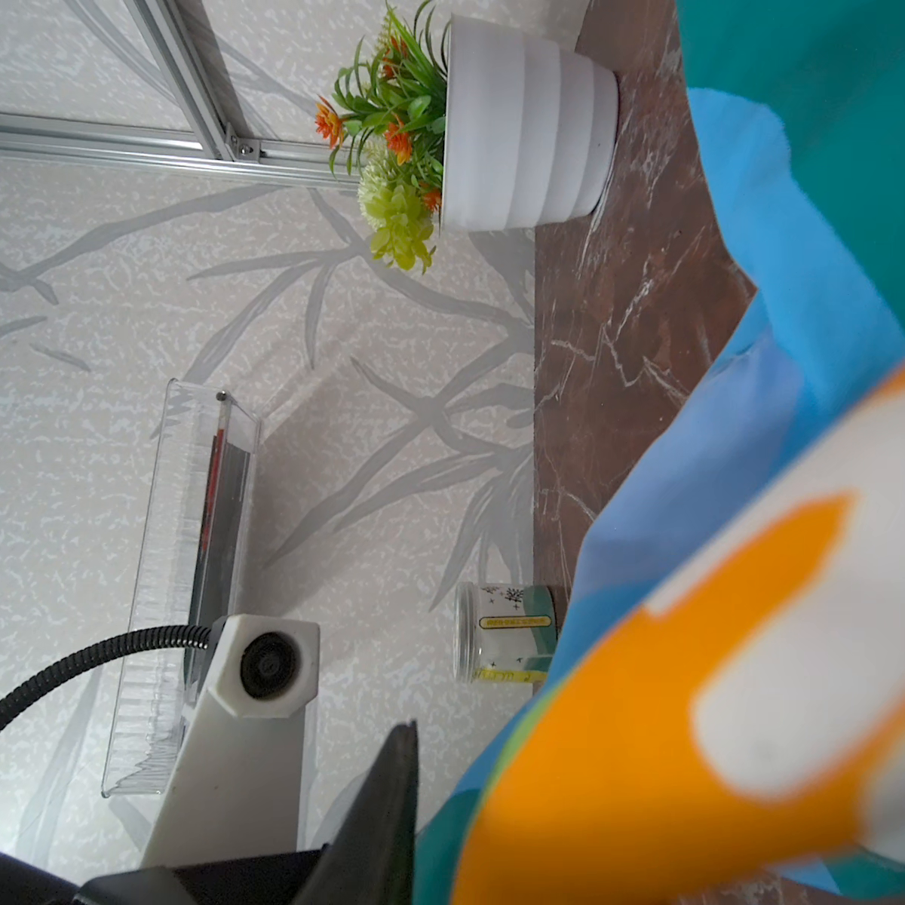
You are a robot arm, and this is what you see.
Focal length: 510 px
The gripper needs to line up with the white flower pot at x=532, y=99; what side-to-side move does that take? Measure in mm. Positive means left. -43
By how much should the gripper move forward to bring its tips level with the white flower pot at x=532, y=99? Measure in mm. 324
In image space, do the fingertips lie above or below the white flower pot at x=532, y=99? below
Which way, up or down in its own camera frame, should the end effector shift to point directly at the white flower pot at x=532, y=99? up
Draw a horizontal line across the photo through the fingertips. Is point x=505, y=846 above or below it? below
